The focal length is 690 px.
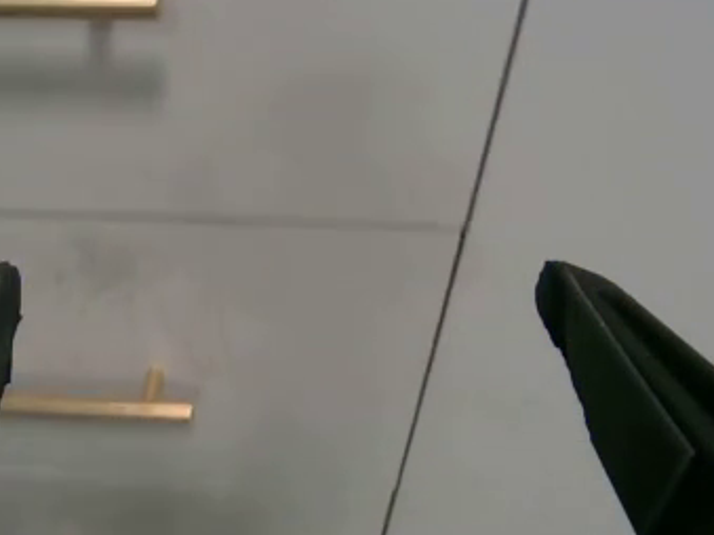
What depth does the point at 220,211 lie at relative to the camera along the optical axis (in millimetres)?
291

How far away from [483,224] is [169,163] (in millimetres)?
135

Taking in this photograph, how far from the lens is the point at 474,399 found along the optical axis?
0.389 meters

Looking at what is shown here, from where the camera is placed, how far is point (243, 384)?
1.207 ft

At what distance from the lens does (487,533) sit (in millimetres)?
498

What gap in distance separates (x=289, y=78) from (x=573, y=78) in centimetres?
10.2

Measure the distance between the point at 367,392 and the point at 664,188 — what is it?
0.171m

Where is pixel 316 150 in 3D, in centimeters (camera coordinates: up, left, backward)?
(4.6, 1.7, -27.7)

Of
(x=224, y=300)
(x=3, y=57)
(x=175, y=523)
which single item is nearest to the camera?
(x=3, y=57)

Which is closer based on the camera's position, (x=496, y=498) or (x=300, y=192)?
(x=300, y=192)

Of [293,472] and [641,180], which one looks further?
[293,472]

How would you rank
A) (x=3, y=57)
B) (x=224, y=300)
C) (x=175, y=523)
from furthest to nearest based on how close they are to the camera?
(x=175, y=523)
(x=224, y=300)
(x=3, y=57)

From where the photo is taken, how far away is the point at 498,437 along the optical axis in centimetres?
41.5

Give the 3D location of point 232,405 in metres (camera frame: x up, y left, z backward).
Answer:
(-0.078, 0.070, -0.378)

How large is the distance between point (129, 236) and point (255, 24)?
0.361 ft

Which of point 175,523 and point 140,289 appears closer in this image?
point 140,289

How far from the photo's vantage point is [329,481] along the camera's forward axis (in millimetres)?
437

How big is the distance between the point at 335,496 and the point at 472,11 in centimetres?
31.5

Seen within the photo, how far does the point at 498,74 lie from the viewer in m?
0.264

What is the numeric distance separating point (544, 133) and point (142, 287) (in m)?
0.184

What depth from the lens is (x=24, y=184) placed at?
0.270m

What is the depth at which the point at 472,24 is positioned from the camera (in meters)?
0.251

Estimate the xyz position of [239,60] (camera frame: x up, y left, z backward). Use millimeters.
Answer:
(75, 43, -248)
